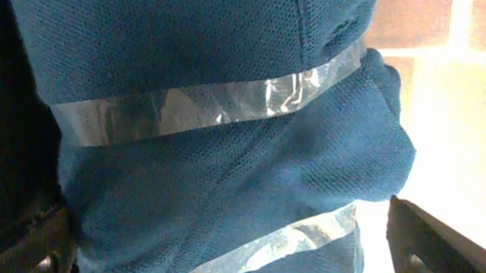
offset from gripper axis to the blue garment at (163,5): Left by 0.6 in; up by 2.3 in
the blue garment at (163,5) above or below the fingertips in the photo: Above
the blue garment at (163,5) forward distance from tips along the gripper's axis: 0.8 in
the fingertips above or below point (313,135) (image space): Below
